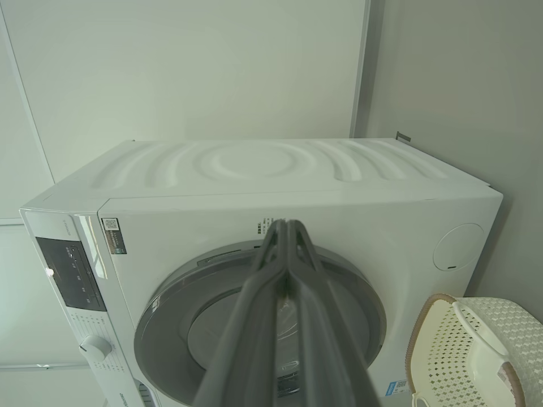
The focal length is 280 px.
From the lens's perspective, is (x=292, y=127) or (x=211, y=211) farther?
(x=292, y=127)

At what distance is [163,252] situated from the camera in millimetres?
410

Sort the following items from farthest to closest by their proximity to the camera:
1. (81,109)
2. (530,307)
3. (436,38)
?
(81,109)
(436,38)
(530,307)

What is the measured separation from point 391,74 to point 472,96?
0.35 meters

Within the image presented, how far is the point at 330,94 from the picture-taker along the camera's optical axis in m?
1.04

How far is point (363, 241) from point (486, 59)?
1.255ft

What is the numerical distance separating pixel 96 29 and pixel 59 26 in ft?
0.36

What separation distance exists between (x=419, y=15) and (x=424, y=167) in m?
0.40

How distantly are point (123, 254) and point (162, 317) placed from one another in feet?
0.35

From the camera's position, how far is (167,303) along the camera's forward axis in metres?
0.39

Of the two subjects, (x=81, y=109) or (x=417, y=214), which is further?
(x=81, y=109)

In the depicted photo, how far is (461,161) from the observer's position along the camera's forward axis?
535 millimetres

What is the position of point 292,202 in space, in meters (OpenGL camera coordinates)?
(0.029, 0.001, -0.406)

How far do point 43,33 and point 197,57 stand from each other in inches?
17.94

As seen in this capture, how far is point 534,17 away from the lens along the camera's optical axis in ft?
1.30

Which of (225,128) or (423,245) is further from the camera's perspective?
(225,128)

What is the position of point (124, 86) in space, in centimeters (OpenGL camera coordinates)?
(-47.8, 38.0, -95.2)

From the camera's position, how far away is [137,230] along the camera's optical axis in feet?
1.29

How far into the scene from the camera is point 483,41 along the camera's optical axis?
0.49 metres

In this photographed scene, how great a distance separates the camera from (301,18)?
965mm

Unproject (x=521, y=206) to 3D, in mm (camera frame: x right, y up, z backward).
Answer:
(372, -4, -407)

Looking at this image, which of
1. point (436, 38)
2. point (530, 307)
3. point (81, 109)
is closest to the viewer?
point (530, 307)

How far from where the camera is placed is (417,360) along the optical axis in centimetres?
50.7
